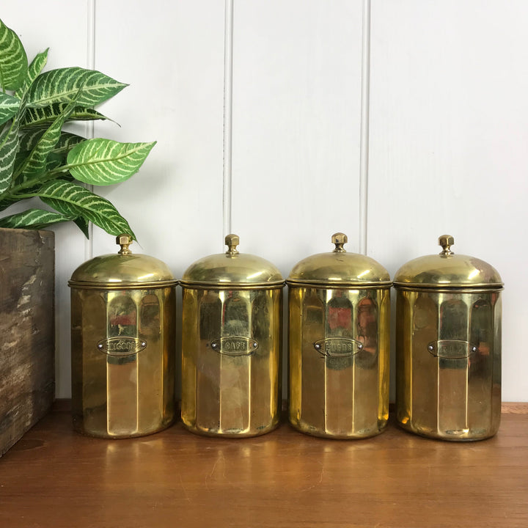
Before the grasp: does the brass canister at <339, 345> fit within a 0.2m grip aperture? yes
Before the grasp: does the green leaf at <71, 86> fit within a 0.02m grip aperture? no
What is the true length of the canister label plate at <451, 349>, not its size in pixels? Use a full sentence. Along its longest axis, the canister label plate at <451, 349> measures 0.047m.
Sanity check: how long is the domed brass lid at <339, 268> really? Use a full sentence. Lengthwise, the domed brass lid at <339, 268> comes in at around 0.090m.
